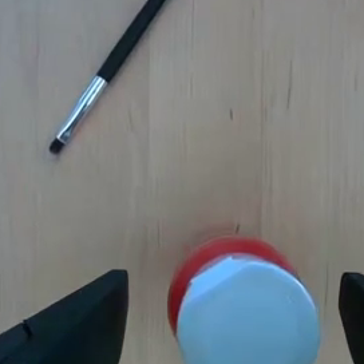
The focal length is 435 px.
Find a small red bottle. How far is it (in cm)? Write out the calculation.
Pixel: (236, 320)
Edges: (183, 360), (300, 281)
Size in pixels = sqrt((300 - 183)^2 + (360 - 281)^2) = 141 px
Actual size: about 2.6 cm
Distance = focal length * actual size / size in pixels = 435 * 2.6 / 141 = 8.0 cm
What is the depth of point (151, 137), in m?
0.178
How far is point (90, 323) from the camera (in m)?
0.079
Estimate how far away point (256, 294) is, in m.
0.080
